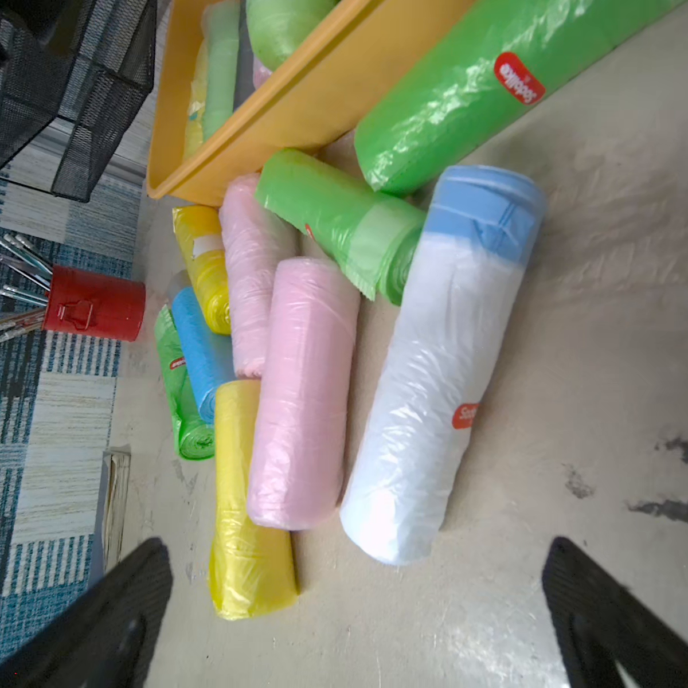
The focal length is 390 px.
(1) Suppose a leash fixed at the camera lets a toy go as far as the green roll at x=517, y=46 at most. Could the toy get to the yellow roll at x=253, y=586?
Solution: no
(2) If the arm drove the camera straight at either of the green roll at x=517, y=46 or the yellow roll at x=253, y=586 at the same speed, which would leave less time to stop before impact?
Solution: the green roll
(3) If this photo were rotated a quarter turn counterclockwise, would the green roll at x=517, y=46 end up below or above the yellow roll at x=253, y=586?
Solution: above
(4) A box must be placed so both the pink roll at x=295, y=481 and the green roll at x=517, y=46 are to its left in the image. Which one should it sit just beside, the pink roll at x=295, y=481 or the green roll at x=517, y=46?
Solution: the green roll
